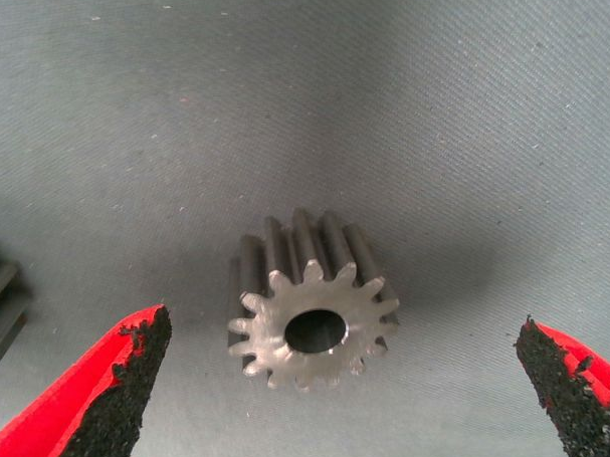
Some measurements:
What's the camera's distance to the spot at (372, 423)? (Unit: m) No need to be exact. Roughly 0.16 m
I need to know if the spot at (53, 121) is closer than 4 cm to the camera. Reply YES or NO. NO
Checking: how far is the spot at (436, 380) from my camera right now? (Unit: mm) Roughly 152 mm
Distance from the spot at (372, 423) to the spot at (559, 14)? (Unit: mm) Roughly 151 mm
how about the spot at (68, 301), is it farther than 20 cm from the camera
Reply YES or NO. NO
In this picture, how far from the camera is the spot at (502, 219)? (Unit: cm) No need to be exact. Roughly 12 cm
